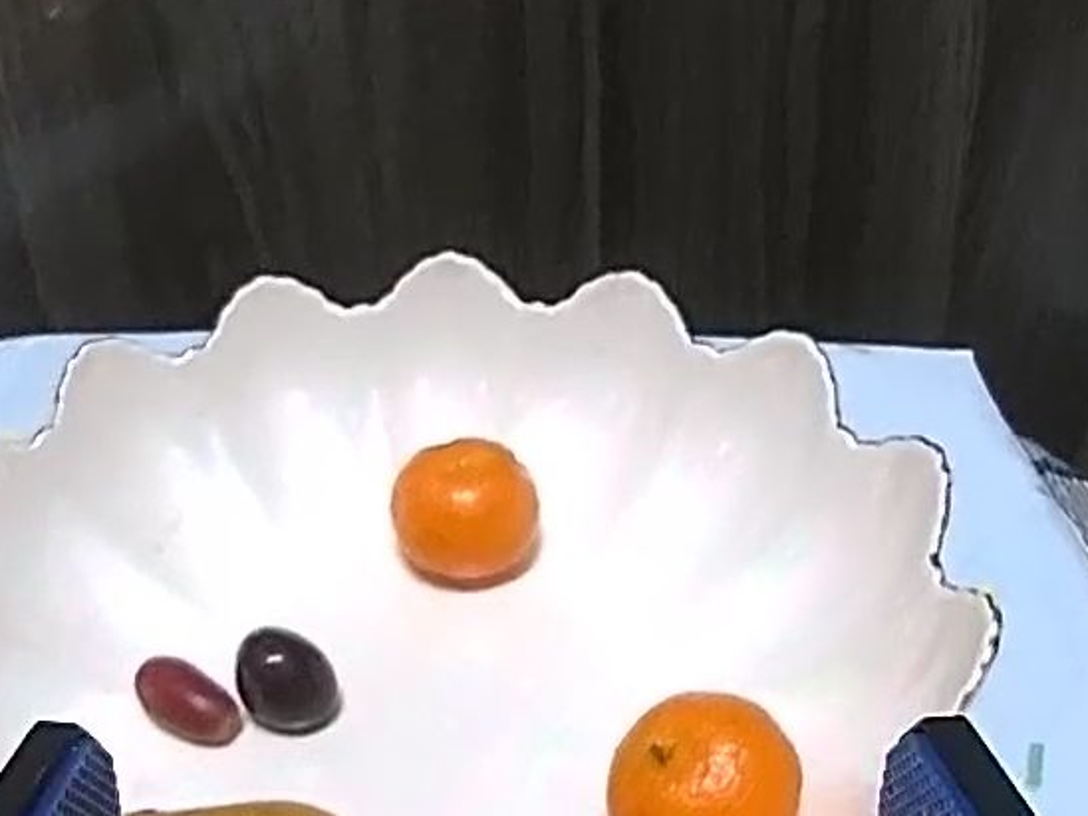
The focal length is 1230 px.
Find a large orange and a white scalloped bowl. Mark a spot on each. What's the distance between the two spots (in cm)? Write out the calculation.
Large orange: pixel (703, 779), depth ≈ 26.1 cm
White scalloped bowl: pixel (207, 493), depth ≈ 38.7 cm
Gap in the image plane ≈ 15.0 cm
Depth gap = 38.7 - 26.1 = 12.6 cm
Straight-line distance = √(gap in the image plane² + depth gap²) = √(15.0² + 12.6²) = 19.6 cm
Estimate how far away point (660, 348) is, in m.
0.385
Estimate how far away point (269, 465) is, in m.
0.394
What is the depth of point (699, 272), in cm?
66.5
